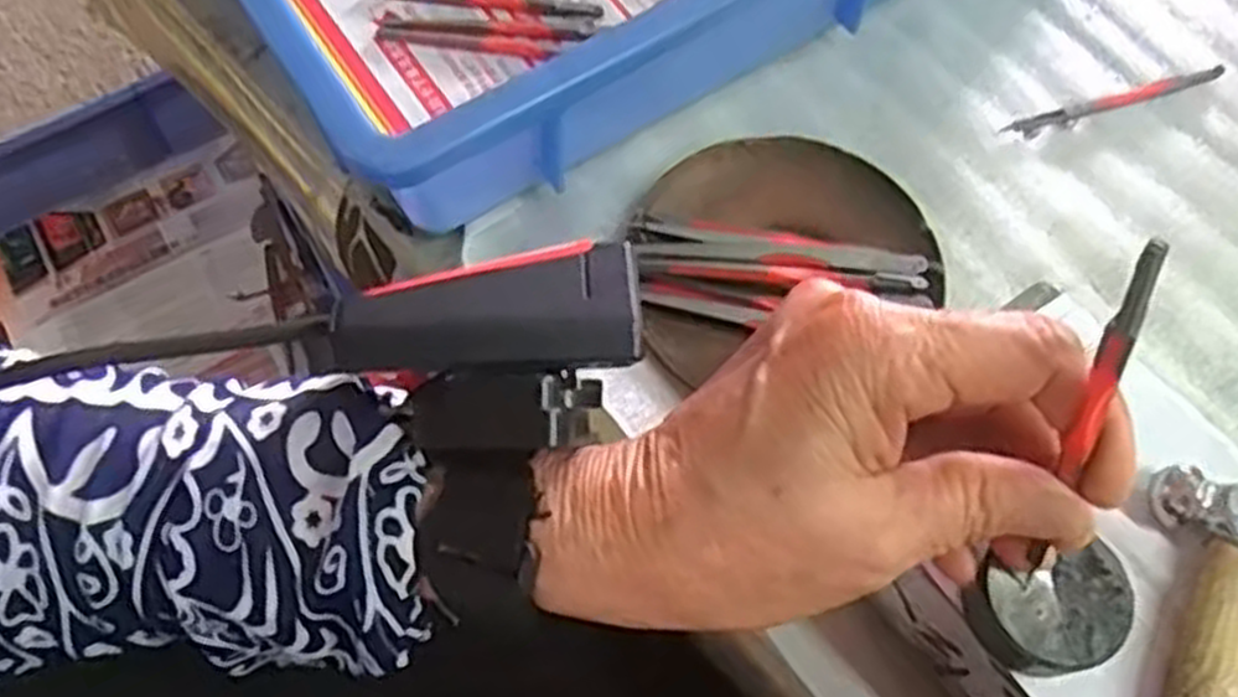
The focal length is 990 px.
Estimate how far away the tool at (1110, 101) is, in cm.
41.2
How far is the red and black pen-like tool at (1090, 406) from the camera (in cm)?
21.4
